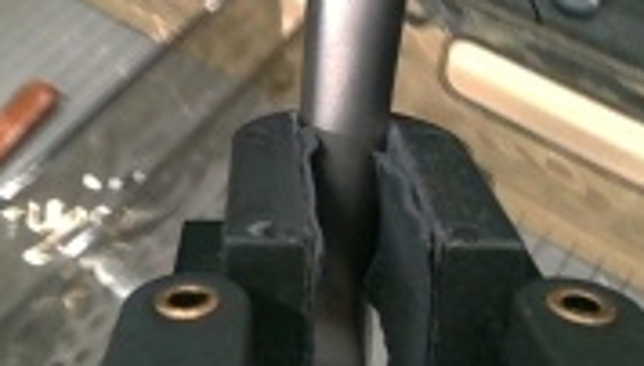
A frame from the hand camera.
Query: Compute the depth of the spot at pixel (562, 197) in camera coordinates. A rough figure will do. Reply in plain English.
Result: Looks like 29 cm.
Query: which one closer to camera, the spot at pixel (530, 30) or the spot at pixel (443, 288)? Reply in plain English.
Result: That would be the spot at pixel (443, 288).
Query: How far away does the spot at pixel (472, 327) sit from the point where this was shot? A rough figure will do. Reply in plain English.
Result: I'd estimate 8 cm.
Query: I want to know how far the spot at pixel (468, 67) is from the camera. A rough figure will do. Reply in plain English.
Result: It's roughly 28 cm from the lens.
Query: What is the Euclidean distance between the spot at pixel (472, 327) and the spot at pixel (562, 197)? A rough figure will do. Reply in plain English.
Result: Close to 22 cm.
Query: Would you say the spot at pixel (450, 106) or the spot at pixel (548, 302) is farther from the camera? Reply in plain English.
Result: The spot at pixel (450, 106), it's more distant.
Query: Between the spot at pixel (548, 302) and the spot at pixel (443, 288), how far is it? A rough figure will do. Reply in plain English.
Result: Close to 1 cm.
